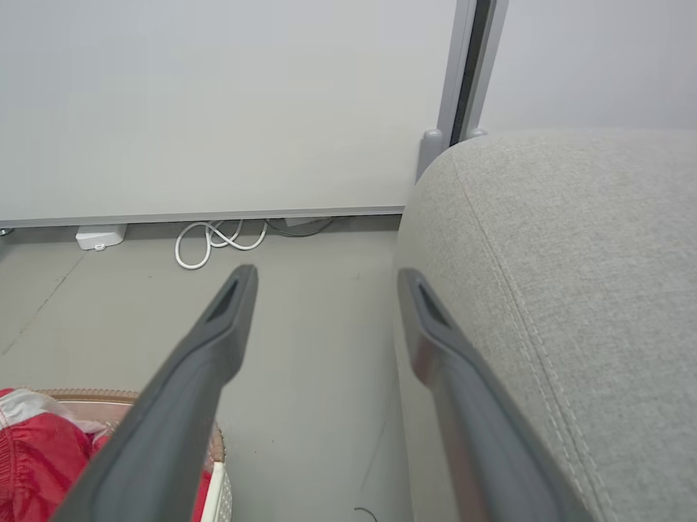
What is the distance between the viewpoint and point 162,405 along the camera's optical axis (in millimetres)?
63

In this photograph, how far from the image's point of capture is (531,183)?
280 millimetres

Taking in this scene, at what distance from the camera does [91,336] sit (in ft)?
1.916

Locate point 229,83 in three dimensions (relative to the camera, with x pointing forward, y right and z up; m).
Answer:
(0.558, -0.194, 0.288)

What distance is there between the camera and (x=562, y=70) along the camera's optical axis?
573 millimetres

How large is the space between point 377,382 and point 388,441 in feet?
0.280

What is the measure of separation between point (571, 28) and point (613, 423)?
0.611 m

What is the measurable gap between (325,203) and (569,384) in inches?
23.73

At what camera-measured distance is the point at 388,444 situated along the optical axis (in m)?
0.465

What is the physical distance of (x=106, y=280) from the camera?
68.3cm

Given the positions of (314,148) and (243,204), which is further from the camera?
(243,204)

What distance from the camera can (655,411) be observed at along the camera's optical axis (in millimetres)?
147

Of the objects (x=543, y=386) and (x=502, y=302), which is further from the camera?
(x=502, y=302)

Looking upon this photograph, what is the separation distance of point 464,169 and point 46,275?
0.823 meters

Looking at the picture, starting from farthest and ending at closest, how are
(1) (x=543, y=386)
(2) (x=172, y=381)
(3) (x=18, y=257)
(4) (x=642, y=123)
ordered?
(3) (x=18, y=257), (4) (x=642, y=123), (1) (x=543, y=386), (2) (x=172, y=381)

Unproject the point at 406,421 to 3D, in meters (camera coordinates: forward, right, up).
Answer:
(0.346, 0.056, -0.155)

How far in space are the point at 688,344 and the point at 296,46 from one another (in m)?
0.569

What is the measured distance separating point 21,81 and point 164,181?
266 mm

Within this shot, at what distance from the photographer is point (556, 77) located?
1.905 ft

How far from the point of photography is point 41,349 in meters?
0.560

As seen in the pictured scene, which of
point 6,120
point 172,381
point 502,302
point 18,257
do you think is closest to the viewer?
point 172,381

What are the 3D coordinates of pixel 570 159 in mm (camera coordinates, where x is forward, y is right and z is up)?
(299, 184, 85)
